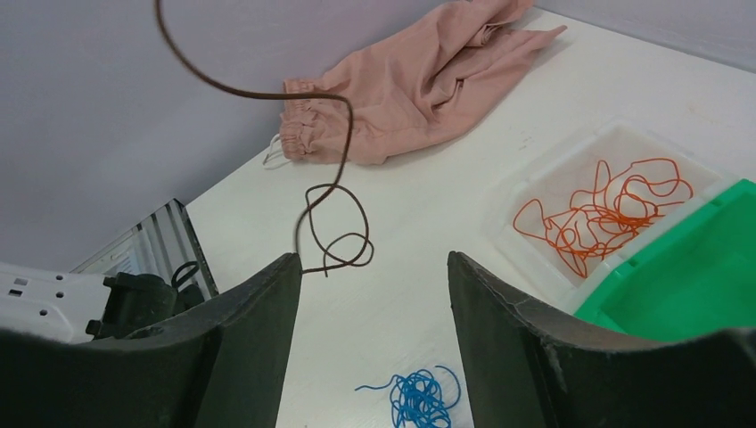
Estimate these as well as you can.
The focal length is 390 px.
Q: How far back from the lens is the green box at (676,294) (m)? Just the number.
A: 0.357
Q: Where does the green box sit laterally compared with the fingertips (m)? Just the number. Positive means right.
A: 0.282
